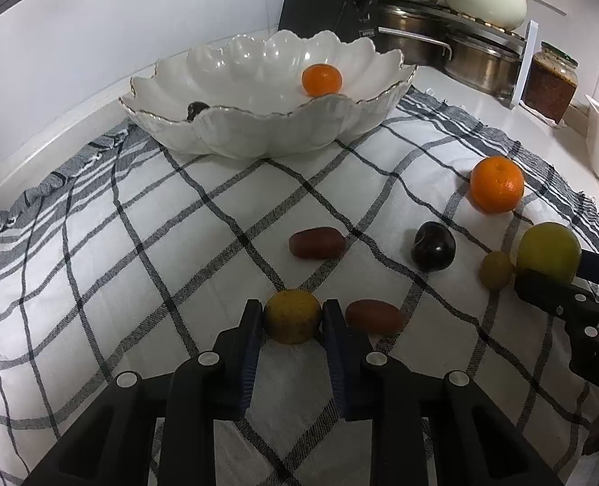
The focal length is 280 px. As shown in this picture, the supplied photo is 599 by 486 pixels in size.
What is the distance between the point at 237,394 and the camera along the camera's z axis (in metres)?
0.066

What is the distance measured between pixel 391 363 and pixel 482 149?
266mm

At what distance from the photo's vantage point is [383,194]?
19.0 centimetres

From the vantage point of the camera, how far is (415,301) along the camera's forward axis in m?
0.139

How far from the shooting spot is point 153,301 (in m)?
0.144

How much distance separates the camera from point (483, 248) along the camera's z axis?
158 millimetres

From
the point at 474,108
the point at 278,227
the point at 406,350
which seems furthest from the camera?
the point at 474,108

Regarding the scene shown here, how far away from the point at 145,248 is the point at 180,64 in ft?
0.814

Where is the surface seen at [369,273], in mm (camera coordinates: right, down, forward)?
(39, 17, 152)

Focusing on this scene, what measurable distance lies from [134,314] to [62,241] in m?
0.121

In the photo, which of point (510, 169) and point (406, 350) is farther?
point (510, 169)

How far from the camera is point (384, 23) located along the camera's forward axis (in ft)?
1.153

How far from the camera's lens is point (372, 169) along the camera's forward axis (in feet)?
0.684

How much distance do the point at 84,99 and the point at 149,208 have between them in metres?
0.232

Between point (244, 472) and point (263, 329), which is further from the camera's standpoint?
point (263, 329)

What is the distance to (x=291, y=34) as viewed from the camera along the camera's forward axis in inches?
11.93

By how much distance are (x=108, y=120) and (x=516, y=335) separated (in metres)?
0.460

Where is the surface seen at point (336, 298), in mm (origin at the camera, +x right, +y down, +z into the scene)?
(20, 29, 144)

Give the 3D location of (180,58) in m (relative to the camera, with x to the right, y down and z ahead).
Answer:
(-0.148, -0.231, 0.264)

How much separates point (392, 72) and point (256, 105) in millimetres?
150

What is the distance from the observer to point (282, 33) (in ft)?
0.997

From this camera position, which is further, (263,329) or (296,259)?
(296,259)

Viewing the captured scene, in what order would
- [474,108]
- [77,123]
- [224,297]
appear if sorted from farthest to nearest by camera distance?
[474,108]
[77,123]
[224,297]
